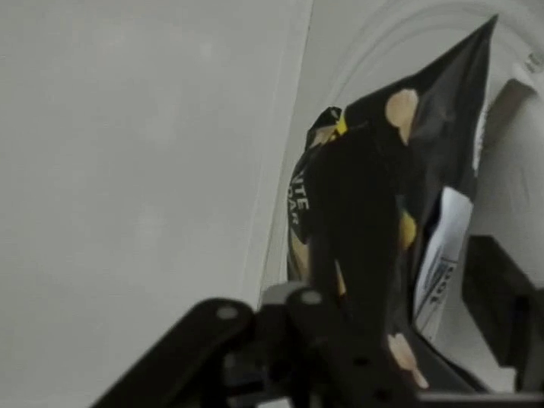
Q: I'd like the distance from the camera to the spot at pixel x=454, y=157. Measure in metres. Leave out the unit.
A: 0.157
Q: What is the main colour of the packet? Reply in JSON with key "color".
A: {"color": "black"}
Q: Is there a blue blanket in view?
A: No, there is no blue blanket in view.
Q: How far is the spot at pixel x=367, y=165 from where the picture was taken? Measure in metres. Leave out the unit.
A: 0.183
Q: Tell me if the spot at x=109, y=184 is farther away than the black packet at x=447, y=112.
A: yes
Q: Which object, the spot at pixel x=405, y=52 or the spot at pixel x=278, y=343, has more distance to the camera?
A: spot at pixel x=405, y=52
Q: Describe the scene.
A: A crinkled packet with tan and yellow shapes and pale lettering lies near the gripper, whose dark parts show along the bottom and right edges. The surfaces around it are plain and pale grey, with curved ridges at the upper right.
